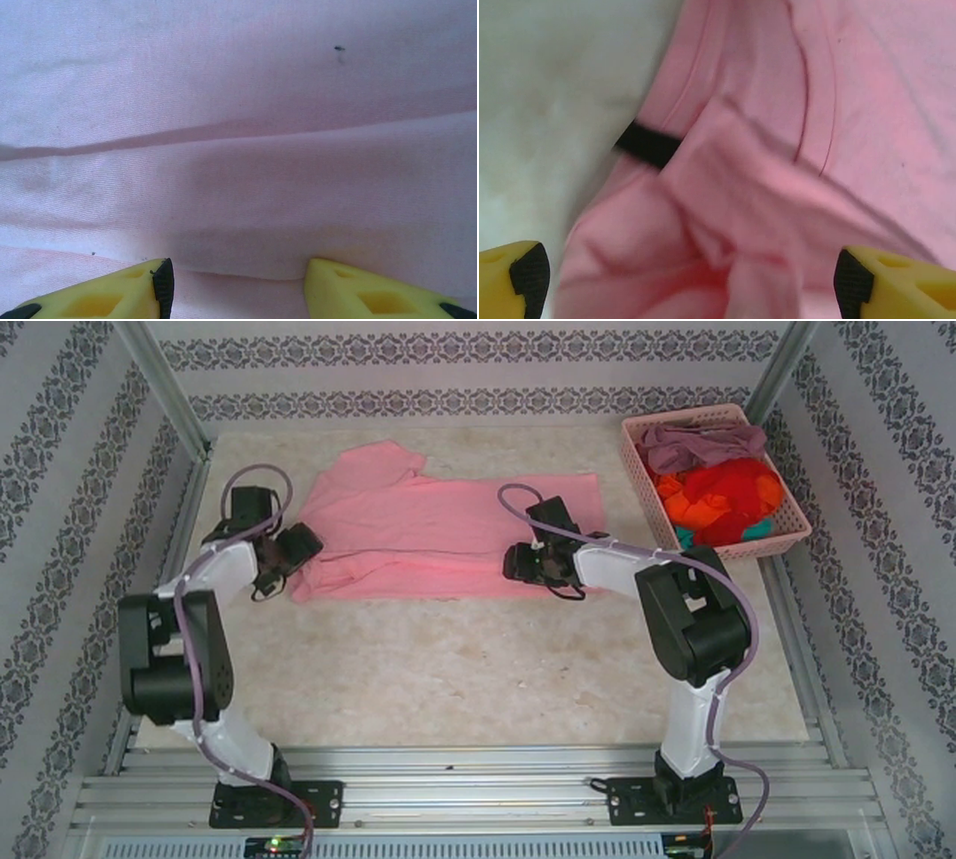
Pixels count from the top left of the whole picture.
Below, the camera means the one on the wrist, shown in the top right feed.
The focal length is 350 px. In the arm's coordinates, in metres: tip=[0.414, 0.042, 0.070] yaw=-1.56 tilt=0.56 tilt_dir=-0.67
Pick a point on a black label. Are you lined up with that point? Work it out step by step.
Black label: at (645, 144)
Where the gripper would land: (642, 212)
Gap right in the image ~ 0.001 m
Gap up in the image ~ 0.028 m
Image right, in the arm's axes = (cos(yaw), sin(yaw)) = (cos(-1.56), sin(-1.56)) = (0.011, -1.000)
Image up, in the arm's axes = (-sin(yaw), cos(yaw)) = (1.000, 0.011)
Move = gap right * image right + gap up * image up = 0.001 * (0.011, -1.000) + 0.028 * (1.000, 0.011) = (0.028, -0.001) m
Target = tip + move = (0.414, 0.042) + (0.028, -0.001) = (0.442, 0.041) m
Distance to move = sqrt(0.028**2 + (-0.001)**2) = 0.028 m
Lined up (within 0.02 m)? 0.028 >= 0.02, so no
